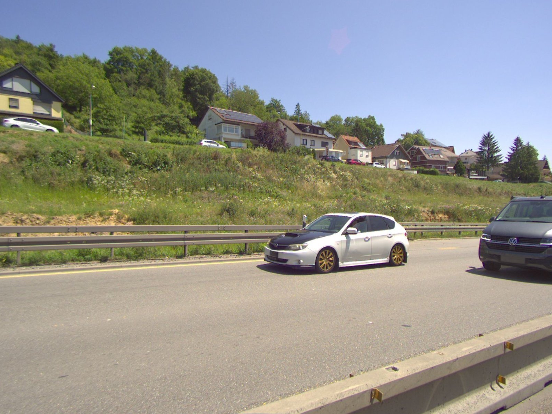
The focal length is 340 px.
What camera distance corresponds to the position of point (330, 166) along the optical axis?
45997 mm

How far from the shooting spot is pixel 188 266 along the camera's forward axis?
8.07 m

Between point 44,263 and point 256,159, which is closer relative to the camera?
point 44,263

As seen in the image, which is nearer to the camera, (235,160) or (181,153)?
(181,153)

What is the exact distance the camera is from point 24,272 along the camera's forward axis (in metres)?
6.88

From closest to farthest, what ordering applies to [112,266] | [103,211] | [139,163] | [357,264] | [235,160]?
[112,266]
[357,264]
[103,211]
[139,163]
[235,160]

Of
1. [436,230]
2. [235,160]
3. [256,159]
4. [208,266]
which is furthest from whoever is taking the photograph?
[256,159]

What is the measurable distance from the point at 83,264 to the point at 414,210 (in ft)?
79.3

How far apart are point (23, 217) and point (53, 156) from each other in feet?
51.6

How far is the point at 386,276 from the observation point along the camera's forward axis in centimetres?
762

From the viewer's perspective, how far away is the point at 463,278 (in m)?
7.63

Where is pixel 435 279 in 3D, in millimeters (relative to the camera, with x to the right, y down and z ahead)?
(3416, 1511, 7466)

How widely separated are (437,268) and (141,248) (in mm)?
7877

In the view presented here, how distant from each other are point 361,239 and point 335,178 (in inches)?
1408

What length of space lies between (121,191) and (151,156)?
18.4ft

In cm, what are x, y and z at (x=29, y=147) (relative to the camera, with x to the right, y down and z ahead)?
(-1869, -434, 2493)

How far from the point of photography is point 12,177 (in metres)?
21.1

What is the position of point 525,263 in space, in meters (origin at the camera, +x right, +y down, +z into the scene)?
(7.24, 1.58, 10.24)

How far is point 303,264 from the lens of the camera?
8928 mm

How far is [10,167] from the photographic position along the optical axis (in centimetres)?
2169

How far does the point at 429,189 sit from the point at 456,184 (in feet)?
56.3

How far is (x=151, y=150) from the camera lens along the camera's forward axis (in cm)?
3025

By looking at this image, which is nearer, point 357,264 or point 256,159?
point 357,264
